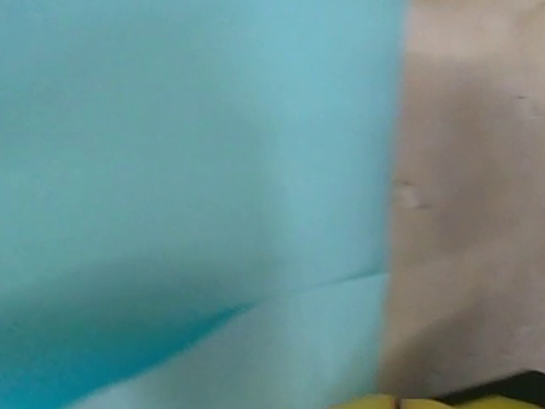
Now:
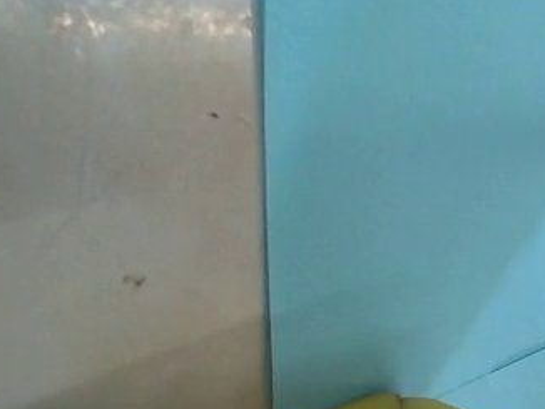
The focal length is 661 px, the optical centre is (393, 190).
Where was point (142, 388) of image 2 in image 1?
out of view
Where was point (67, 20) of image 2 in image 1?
out of view
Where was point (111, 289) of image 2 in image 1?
out of view
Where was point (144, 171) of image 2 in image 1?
out of view
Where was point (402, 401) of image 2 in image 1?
on the gripper
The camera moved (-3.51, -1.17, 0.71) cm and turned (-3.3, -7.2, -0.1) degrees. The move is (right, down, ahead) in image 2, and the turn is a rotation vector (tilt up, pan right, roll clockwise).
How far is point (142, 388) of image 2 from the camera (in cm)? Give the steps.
Match in image 1: out of view, so can't triangulate
Depth ≈ 6.7 cm
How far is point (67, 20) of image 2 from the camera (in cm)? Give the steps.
Match in image 1: out of view, so can't triangulate
Depth ≈ 5.4 cm
